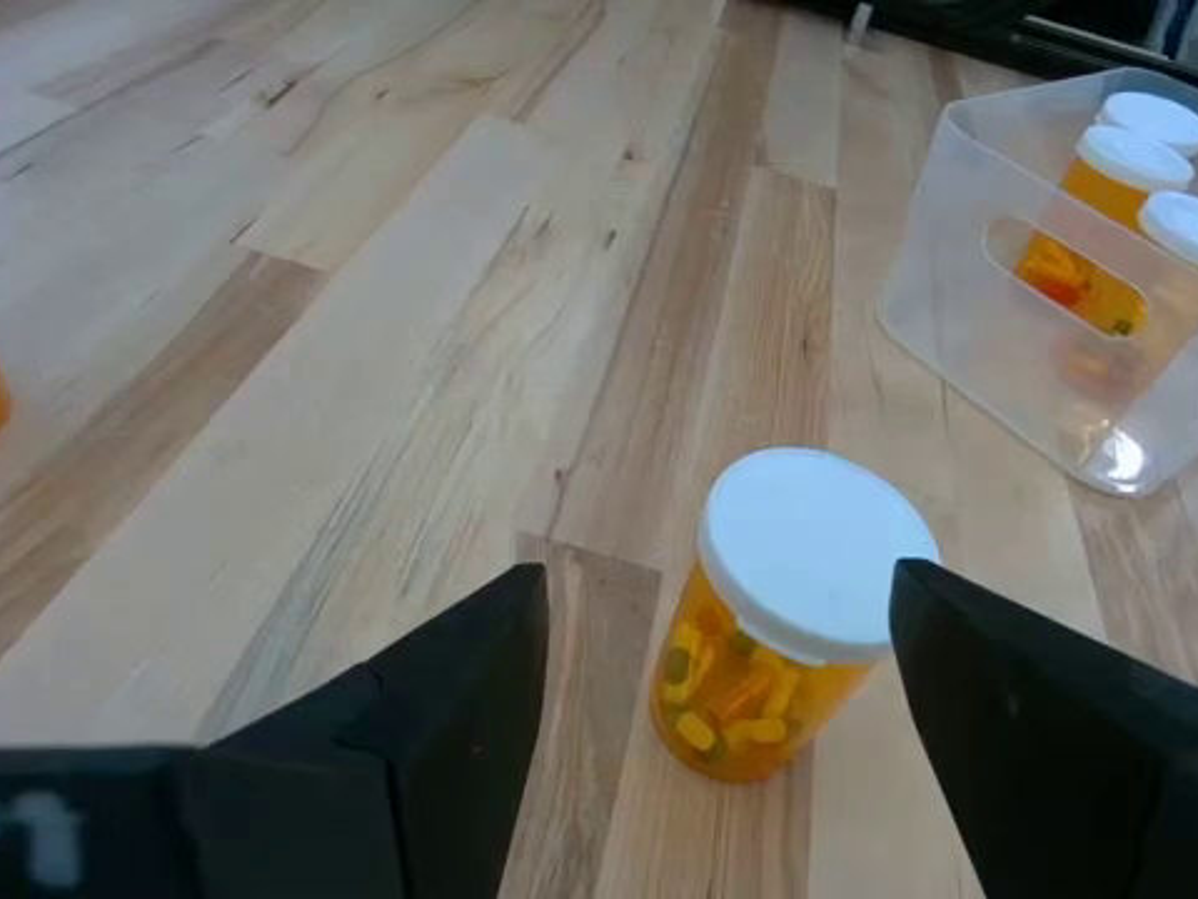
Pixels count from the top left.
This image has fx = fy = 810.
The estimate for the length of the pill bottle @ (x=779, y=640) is 8 cm.
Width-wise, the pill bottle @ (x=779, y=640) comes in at 4 cm.
